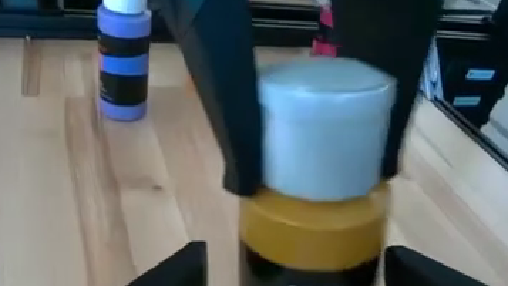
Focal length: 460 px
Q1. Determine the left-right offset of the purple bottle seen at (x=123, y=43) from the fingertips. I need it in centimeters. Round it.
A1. left by 10 cm

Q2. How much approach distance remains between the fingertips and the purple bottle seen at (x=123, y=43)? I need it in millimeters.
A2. approximately 208 mm

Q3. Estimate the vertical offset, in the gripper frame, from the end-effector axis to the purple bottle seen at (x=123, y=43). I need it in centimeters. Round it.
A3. up by 4 cm

